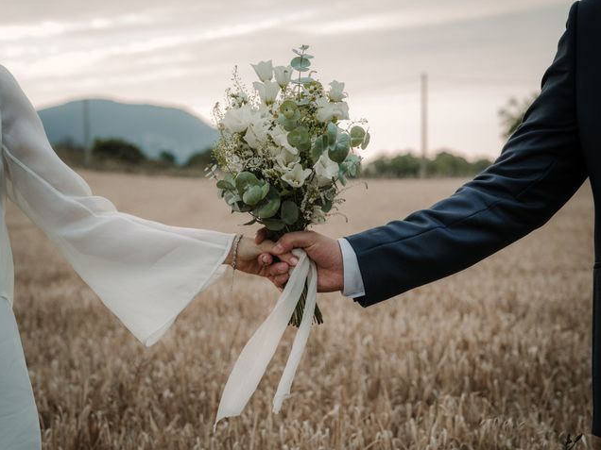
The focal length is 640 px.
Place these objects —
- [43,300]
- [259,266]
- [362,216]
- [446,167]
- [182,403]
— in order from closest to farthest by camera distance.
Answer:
[259,266], [182,403], [43,300], [362,216], [446,167]

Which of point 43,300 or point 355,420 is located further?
point 43,300

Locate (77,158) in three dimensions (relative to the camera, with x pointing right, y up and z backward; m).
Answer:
(-15.84, 4.69, -45.62)

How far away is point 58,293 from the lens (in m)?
8.38

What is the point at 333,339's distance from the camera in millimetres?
5536

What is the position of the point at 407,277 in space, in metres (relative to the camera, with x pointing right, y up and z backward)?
(0.47, -0.23, -2.84)

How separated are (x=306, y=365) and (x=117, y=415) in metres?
1.54

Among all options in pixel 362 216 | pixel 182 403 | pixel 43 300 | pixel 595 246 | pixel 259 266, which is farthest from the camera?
pixel 362 216

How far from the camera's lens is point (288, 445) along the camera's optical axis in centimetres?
367

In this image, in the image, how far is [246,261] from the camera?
299 centimetres

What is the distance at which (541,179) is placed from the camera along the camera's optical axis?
8.72ft

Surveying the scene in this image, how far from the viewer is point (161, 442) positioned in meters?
3.76

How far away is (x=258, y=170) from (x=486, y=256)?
1107 millimetres

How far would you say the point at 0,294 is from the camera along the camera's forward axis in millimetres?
2334

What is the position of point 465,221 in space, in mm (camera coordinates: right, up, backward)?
(723, 17, -2820)

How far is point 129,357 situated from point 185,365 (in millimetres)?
667

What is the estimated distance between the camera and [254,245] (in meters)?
2.95

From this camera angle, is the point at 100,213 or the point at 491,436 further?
the point at 491,436

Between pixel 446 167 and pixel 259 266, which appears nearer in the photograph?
pixel 259 266

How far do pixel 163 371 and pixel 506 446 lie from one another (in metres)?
2.50

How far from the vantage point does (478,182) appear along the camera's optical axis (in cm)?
286

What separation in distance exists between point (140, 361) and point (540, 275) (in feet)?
21.2

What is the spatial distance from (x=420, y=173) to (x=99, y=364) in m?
39.7
